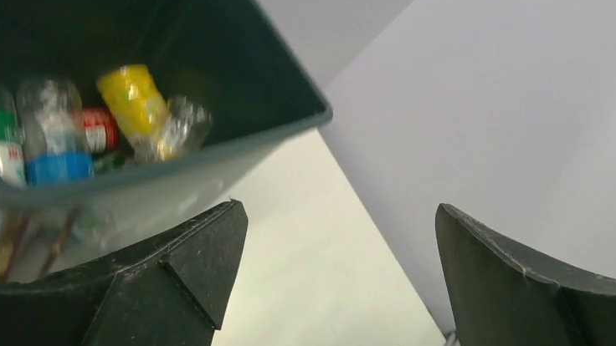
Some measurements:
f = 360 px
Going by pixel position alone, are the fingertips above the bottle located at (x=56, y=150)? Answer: no
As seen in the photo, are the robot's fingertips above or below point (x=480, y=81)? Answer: below
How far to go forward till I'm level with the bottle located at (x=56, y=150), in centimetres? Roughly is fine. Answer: 18 cm
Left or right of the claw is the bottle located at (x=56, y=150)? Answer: left
